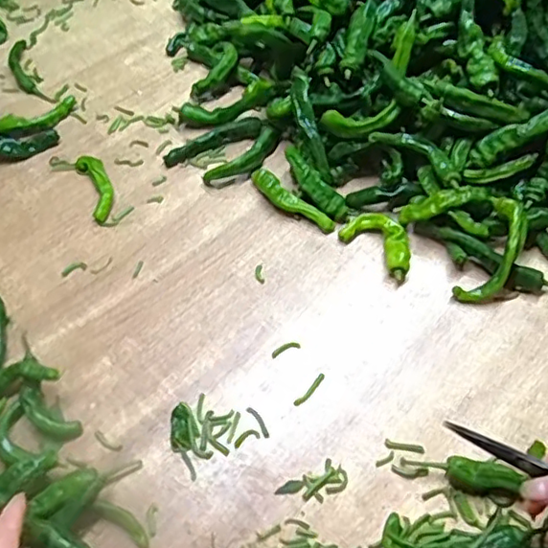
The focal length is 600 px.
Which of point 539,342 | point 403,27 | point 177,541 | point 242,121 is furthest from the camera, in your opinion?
point 242,121

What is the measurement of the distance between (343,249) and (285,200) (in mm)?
85

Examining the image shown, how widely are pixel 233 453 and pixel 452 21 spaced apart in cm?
51.0

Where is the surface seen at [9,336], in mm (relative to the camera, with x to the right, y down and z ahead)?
(-274, 65, 630)

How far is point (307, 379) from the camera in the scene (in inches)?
23.07

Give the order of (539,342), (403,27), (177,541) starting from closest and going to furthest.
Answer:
(177,541), (539,342), (403,27)

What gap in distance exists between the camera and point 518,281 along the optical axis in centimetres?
62.1

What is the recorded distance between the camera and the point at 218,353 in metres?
0.608

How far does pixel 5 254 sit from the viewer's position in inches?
27.24

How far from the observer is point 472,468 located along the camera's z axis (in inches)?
20.38

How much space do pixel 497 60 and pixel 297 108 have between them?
22.4 centimetres

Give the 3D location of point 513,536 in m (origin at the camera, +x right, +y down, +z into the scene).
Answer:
(0.191, 0.209, 0.483)

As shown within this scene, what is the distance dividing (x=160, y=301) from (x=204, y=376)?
0.102m

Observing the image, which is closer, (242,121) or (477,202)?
(477,202)

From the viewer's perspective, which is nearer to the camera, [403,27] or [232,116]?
[403,27]

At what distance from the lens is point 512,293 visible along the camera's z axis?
622 millimetres

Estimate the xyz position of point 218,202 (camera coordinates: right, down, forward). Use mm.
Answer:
(-65, -84, 707)

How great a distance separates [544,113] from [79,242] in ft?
1.734

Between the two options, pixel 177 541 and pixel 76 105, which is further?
pixel 76 105

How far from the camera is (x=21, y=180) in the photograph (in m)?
0.747

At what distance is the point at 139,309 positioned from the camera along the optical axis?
64.1 cm

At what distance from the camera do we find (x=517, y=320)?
2.005ft

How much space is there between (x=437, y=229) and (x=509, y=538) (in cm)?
30.7
